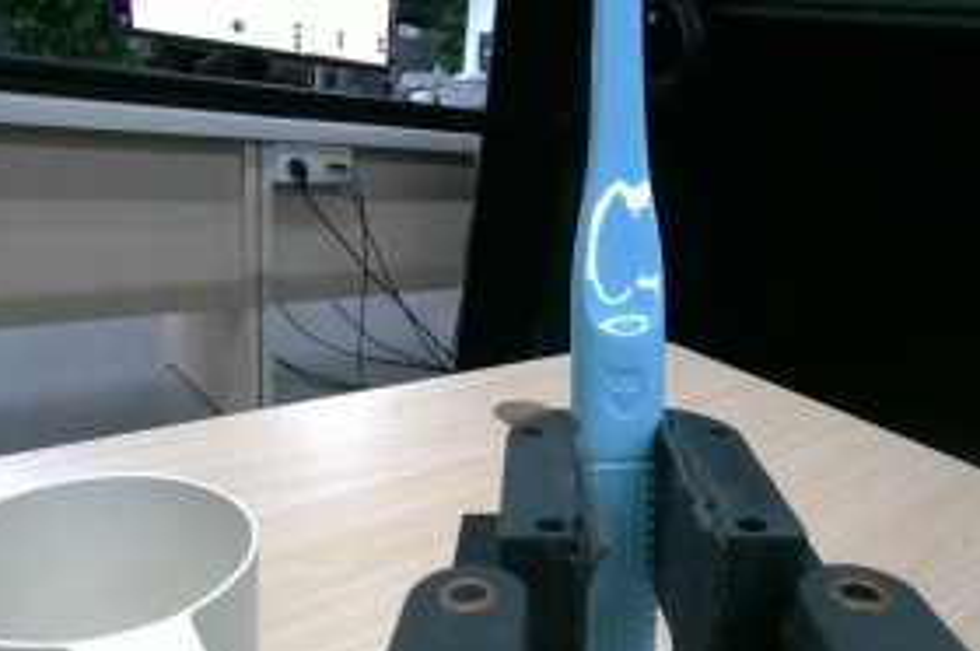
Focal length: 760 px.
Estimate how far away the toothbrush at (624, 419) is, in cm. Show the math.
Real size: about 1.1 cm
Endpoints: (574, 419), (658, 420)
Apparent size = sqrt((658 - 574)^2 + (420 - 419)^2) = 84 px
Depth = focal length * real size / apparent size = 760 * 1.1 / 84 = 10.0 cm
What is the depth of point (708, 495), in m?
0.082
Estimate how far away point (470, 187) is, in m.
1.668
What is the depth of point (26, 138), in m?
1.167
